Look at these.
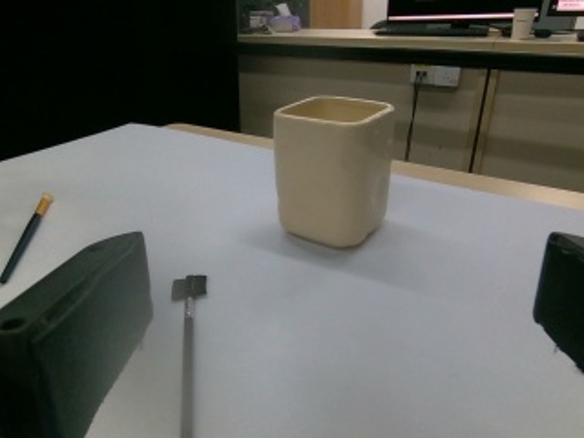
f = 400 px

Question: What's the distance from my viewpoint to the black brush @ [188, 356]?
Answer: ~24.1 cm

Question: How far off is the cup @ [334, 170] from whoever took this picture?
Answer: ~29.9 cm

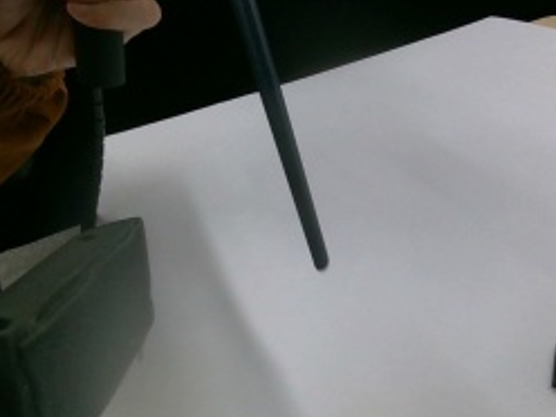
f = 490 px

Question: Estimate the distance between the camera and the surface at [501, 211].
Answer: ~28.3 cm

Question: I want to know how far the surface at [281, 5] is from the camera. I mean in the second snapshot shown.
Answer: ~90.9 cm

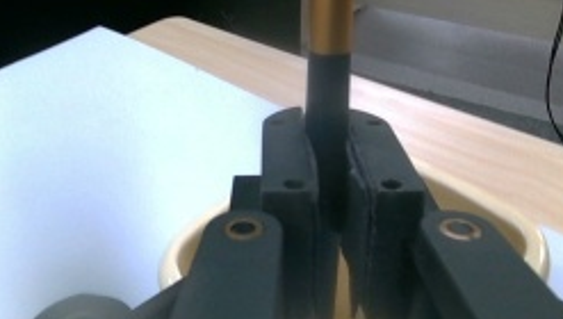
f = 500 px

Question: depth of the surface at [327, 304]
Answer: ~10.0 cm

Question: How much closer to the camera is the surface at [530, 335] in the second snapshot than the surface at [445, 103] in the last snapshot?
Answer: 132.1 cm

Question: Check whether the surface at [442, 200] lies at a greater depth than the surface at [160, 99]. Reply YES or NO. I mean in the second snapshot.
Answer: NO

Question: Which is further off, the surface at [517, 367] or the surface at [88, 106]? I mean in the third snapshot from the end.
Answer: The surface at [88, 106]

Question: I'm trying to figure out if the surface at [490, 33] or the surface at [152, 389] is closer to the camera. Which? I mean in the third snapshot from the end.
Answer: The surface at [152, 389]

